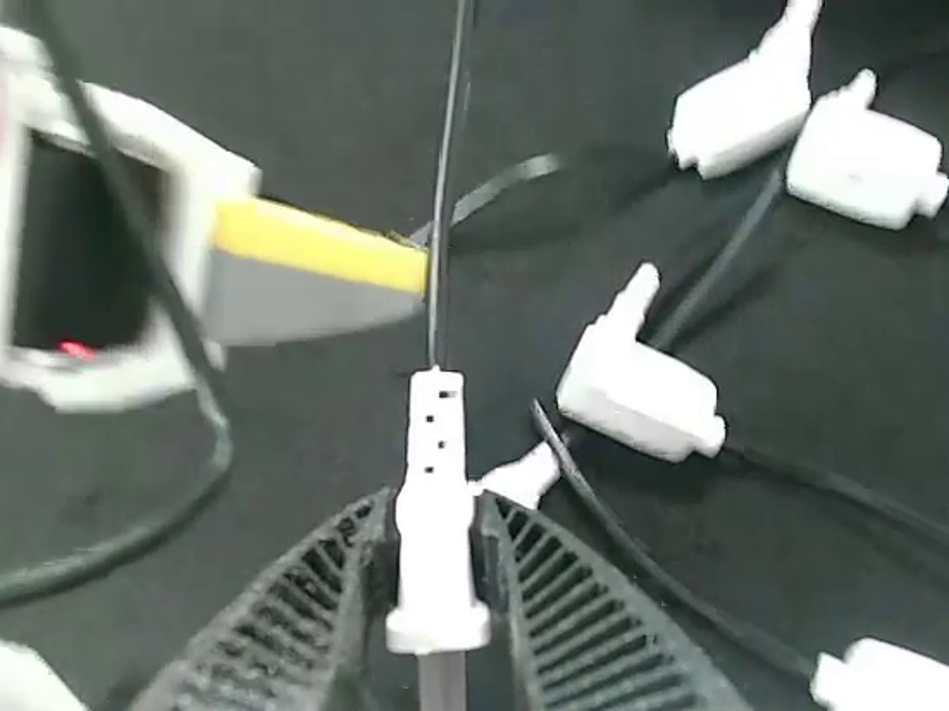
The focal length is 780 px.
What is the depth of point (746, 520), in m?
0.264
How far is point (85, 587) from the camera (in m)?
0.274
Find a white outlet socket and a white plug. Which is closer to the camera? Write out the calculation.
White outlet socket: pixel (643, 389), depth ≈ 26.2 cm
White plug: pixel (431, 570), depth ≈ 12.4 cm
Comparison: 12.4 < 26.2
Answer: white plug
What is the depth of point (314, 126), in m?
0.360
